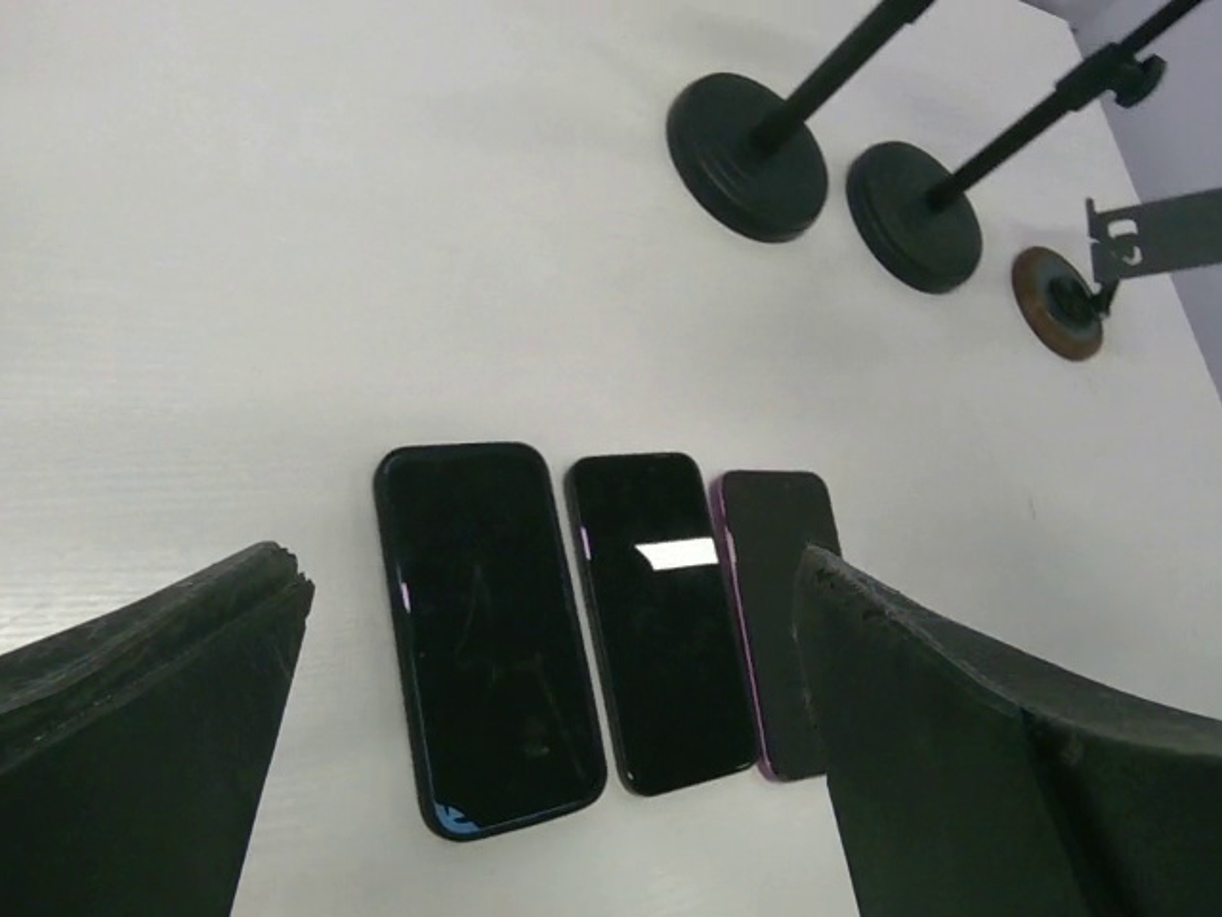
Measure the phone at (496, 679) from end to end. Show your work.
Actual size ~ 15.1 cm
Opposite edges: (464, 445), (517, 827)
Size in the image = sqrt((517 - 464)**2 + (827 - 445)**2) = 386 px
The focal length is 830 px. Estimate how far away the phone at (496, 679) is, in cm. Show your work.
Depth = focal length * actual size / size in the image = 830 * 15.1 / 386 = 32.5 cm
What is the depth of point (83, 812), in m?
0.08
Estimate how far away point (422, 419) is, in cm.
35.3
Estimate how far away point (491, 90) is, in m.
0.43
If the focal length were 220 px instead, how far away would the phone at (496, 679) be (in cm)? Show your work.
Depth = focal length * actual size / size in the image = 220 * 15.1 / 386 = 8.6 cm
